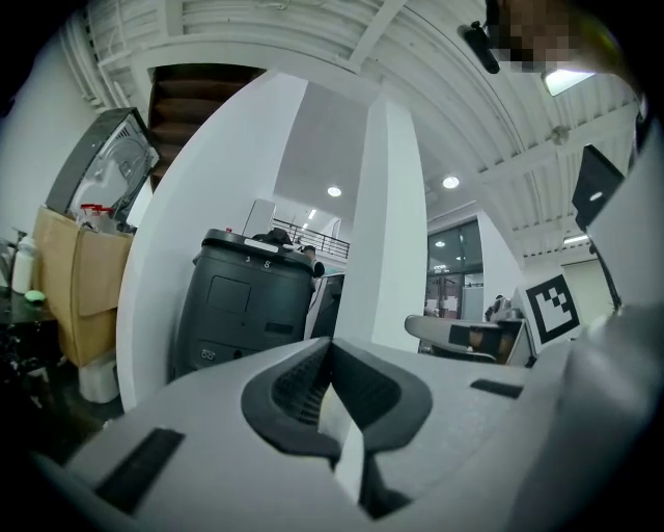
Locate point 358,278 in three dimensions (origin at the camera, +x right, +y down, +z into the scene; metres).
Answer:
(0.093, 0.053, 0.531)

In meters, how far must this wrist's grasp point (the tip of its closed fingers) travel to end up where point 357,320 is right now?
0.39

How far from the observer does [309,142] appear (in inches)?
153.30

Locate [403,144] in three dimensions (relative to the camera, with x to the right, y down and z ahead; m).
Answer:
(0.335, -0.556, 0.590)

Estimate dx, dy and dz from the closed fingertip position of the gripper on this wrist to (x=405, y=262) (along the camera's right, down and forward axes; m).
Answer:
(0.221, -0.057, 0.348)

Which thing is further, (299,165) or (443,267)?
(443,267)

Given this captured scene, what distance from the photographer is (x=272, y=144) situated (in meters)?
1.53

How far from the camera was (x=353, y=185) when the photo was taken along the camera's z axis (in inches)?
205.39

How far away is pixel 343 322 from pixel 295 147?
5.24m

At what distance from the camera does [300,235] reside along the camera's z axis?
6364 millimetres

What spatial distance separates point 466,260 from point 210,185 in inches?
264.64

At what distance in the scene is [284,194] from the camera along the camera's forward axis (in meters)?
6.07

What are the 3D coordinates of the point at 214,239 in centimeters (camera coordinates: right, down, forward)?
(-43.6, -9.0, 50.0)

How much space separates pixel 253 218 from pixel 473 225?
22.314 ft

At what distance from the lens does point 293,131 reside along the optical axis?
3.54 metres

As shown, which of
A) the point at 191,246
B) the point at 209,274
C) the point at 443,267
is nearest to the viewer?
the point at 209,274

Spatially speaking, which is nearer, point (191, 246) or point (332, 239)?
point (191, 246)

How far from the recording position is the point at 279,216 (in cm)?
612.7

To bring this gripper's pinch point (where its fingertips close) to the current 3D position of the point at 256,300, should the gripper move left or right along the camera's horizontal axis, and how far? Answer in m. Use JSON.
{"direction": "left", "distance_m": 0.297}

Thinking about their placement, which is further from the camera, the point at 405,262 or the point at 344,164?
the point at 344,164

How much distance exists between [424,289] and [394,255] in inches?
6.69

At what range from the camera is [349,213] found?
22.502 feet

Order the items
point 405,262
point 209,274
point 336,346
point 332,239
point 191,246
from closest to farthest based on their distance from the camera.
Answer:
point 336,346
point 405,262
point 209,274
point 191,246
point 332,239

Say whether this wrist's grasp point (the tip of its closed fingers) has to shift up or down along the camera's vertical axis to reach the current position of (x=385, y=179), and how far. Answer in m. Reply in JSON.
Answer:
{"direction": "up", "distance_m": 0.362}

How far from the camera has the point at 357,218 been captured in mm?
672

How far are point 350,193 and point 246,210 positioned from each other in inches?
192.33

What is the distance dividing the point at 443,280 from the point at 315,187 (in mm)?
6049
